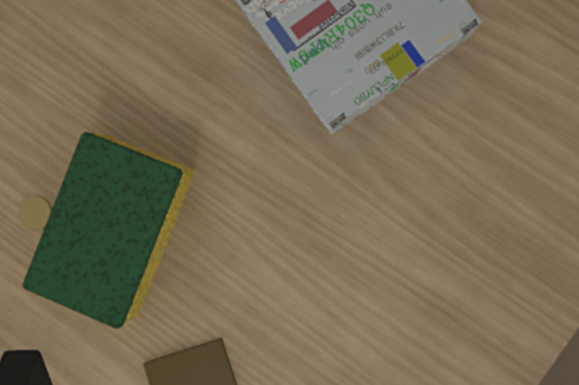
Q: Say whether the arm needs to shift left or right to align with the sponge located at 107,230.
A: I'm going with left.
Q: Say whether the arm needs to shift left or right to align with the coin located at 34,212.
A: I'm going with left.
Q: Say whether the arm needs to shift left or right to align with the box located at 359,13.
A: I'm going with right.
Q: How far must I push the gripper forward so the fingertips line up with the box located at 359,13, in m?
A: Around 0.237 m to go.
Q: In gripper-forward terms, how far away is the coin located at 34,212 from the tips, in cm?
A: Approximately 23.1 cm.
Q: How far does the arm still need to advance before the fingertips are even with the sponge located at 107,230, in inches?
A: Roughly 7.8 in ahead of the tips.
